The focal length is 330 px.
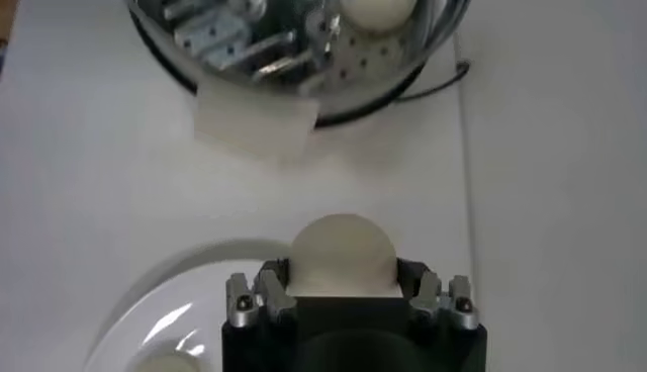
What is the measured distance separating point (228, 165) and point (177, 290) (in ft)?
0.524

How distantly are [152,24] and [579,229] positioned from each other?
434 millimetres

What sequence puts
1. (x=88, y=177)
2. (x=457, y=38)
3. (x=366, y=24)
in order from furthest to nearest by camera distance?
(x=457, y=38), (x=88, y=177), (x=366, y=24)

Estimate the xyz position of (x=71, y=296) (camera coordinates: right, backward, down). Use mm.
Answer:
(-283, -362, 121)

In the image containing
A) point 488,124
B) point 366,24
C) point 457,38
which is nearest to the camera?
point 366,24

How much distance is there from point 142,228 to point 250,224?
0.412 ft

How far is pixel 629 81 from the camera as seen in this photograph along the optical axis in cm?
29.3

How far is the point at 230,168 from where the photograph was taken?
42.5cm

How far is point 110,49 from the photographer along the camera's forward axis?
425 mm

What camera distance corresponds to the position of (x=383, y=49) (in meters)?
0.313

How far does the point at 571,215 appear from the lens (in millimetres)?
329

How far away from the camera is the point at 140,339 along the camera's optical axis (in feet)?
1.159

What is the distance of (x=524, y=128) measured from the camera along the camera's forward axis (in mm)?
414

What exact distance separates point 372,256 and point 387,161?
0.900 ft

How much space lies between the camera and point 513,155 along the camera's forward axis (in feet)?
1.396

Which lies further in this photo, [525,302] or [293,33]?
[525,302]

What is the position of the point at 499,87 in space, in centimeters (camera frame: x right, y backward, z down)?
(24.2, -46.1, -14.0)

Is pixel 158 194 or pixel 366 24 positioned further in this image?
pixel 158 194

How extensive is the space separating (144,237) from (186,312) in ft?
0.337

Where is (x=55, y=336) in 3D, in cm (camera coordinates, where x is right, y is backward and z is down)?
(-29.2, -35.2, 15.9)

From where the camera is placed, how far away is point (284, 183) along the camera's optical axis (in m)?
0.434

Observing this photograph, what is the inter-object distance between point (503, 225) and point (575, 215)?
0.338ft

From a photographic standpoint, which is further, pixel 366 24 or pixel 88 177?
pixel 88 177
